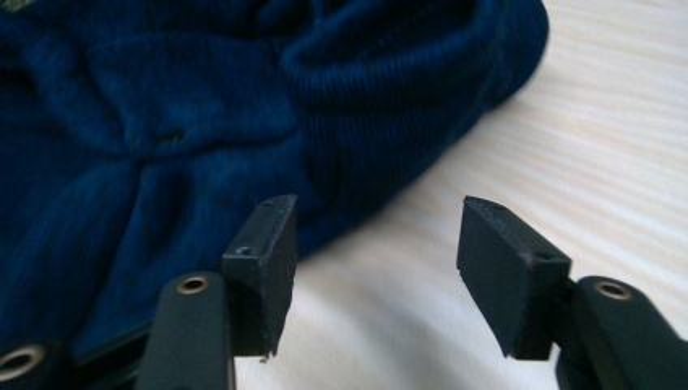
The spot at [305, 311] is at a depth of 13.9cm.
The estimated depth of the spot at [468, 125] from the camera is 17.6cm.
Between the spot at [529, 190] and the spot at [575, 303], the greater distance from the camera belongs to the spot at [529, 190].
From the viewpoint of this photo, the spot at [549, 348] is 7.3cm away.
